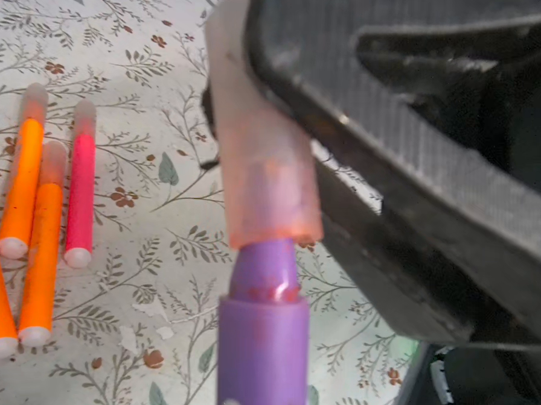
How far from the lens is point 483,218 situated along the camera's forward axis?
2.49 inches

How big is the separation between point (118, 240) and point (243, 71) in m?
0.234

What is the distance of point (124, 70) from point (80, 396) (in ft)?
0.902

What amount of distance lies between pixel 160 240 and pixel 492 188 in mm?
254

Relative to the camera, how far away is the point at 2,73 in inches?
12.12

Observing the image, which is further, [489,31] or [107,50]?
[107,50]

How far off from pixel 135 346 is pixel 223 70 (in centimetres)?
20.9

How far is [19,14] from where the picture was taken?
356 mm

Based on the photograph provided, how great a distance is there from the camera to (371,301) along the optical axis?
9.6 centimetres

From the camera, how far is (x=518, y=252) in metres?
0.064

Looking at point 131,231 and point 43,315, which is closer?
point 43,315

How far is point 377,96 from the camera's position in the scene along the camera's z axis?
0.208ft

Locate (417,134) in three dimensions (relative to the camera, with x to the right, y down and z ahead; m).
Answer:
(0.022, -0.009, 0.064)

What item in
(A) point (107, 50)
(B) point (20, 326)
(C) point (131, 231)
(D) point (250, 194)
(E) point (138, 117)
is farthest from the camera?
(A) point (107, 50)

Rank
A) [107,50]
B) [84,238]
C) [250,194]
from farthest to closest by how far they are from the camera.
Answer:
[107,50], [84,238], [250,194]

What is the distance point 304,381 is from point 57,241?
0.733 feet

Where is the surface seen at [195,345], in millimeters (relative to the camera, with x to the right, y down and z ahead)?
(-49, 88, 255)

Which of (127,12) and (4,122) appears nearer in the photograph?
(4,122)

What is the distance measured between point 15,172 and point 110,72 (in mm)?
151

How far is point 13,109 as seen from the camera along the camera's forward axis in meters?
0.293

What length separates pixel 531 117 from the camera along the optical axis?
86mm

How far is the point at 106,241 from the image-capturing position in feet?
0.877

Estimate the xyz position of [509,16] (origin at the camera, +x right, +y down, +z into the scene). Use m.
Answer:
(0.041, -0.029, 0.076)
